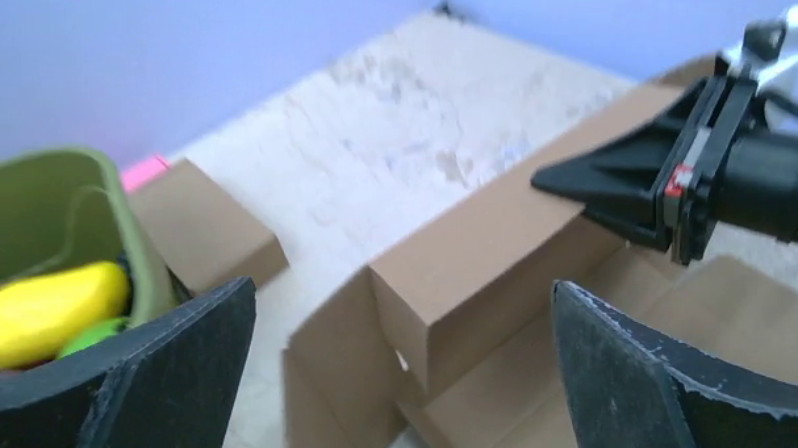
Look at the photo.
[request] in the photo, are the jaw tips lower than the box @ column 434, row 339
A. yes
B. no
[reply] B. no
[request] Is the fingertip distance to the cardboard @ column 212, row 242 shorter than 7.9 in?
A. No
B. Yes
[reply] A. No
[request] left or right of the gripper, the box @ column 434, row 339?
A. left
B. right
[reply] B. right
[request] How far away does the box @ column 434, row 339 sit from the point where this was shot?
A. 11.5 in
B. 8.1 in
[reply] A. 11.5 in
